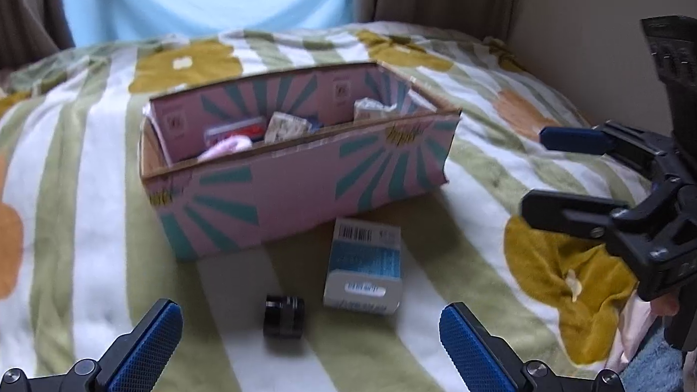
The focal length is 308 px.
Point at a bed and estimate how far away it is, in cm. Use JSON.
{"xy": [77, 220], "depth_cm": 28.0}
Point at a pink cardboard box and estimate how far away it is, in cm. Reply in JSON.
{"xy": [297, 180], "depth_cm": 25.8}
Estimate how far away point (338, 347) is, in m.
0.242
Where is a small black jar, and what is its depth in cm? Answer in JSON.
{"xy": [283, 316], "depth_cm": 23.2}
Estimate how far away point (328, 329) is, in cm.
25.3
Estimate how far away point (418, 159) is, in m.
0.310
